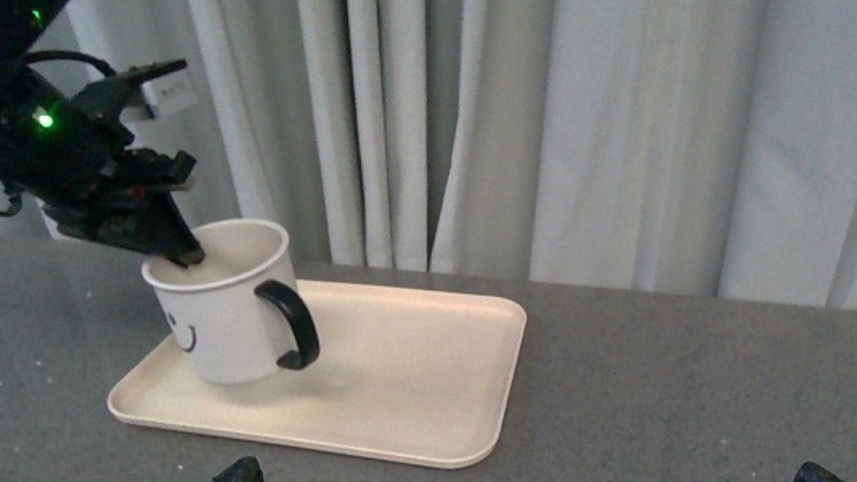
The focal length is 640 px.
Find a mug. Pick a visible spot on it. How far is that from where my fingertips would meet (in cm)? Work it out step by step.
Where the fingertips would meet: at (525, 480), depth ~ 10.0 cm
Mug: at (238, 314), depth ~ 43.2 cm
Ahead = object depth - fingertip depth = 43.2 - 10.0 = 33.2 cm
Right of the fingertips ~ -16.9 cm
Down from the fingertips ~ -3.8 cm
Distance = sqrt(ahead**2 + right**2 + down**2) = sqrt(33.2**2 + (-16.9)**2 + (-3.8)**2) = 37.4 cm
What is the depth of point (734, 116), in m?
0.563
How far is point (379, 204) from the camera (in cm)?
66.0
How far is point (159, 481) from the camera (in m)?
0.431
